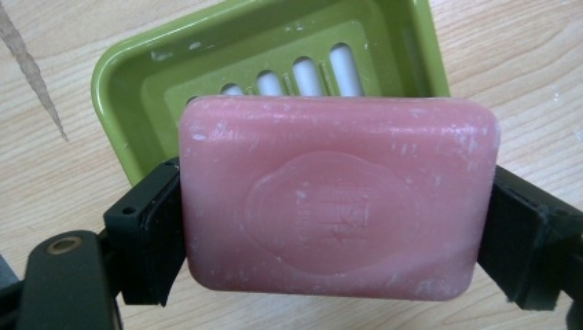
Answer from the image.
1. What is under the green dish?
A light wood-grain surface
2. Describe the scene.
A black gripper holds a pink bar of soap between its two jaws. Behind the soap is a green soap dish with slots in its base, resting on a light wood-grain surface.
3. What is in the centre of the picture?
A pink bar of soap
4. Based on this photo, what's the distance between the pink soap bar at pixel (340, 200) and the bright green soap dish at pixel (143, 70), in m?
0.096 meters.
